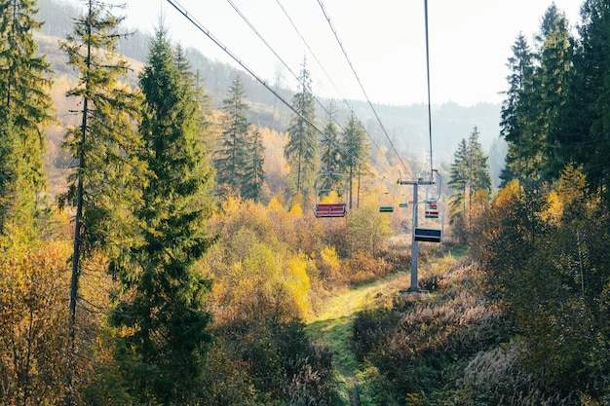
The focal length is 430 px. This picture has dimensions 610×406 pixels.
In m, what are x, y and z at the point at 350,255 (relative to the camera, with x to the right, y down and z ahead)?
(4.54, 5.27, 43.12)

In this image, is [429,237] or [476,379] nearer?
[476,379]

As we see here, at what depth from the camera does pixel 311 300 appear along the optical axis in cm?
2933

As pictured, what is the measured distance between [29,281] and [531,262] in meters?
15.9

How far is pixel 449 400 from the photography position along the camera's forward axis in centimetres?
1386

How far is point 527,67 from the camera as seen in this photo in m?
38.5

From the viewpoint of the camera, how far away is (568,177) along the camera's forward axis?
85.8 ft

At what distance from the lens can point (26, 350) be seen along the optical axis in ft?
35.4

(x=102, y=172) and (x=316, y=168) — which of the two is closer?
(x=102, y=172)

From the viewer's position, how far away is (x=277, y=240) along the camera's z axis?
37.4 meters

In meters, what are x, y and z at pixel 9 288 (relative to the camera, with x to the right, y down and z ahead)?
(-7.62, 2.21, 11.09)

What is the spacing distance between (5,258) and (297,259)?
19.4 meters

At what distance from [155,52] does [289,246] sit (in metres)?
25.3

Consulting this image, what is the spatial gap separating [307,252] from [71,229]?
69.0ft

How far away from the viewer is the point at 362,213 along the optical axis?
44594 mm

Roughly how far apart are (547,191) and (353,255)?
58.8 feet

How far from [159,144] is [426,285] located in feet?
69.9

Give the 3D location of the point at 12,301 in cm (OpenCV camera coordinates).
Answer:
(-736, 247, 1081)

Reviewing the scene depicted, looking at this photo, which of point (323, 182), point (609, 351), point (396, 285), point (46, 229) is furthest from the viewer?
point (323, 182)

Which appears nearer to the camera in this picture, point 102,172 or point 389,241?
point 102,172

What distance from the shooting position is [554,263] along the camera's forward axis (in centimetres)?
1350

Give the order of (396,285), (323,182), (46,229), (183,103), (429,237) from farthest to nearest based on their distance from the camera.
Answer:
(323,182)
(396,285)
(46,229)
(429,237)
(183,103)

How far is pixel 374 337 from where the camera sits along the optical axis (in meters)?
20.5
